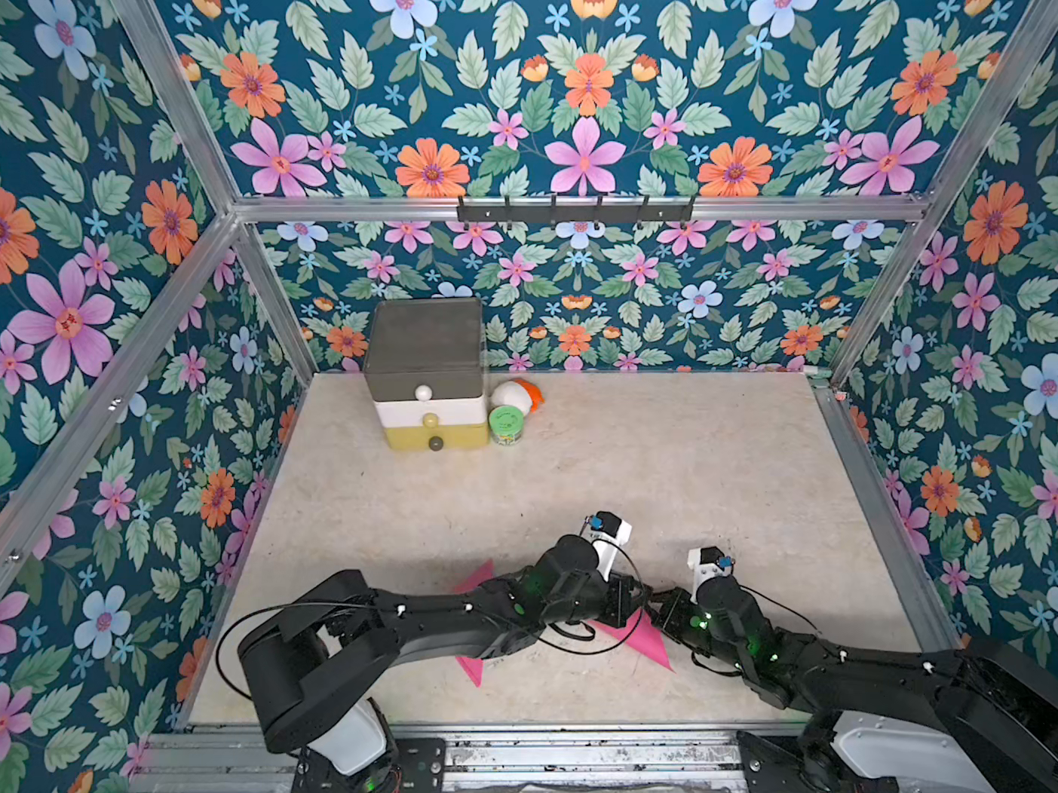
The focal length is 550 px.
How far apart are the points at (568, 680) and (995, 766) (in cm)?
51.5
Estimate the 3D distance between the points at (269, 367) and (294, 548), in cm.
38.4
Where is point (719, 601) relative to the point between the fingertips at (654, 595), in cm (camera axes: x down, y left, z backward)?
-3.2, -5.5, 12.6
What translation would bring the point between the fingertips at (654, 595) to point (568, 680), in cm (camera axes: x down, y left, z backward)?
13.4, 12.3, -2.1
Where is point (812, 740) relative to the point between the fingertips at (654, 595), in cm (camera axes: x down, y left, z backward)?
12.6, -15.8, 15.0
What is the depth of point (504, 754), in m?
0.770
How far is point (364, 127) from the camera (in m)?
0.857
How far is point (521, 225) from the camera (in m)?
0.994
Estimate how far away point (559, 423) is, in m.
1.139
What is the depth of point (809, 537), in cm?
97.8
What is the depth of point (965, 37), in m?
0.772
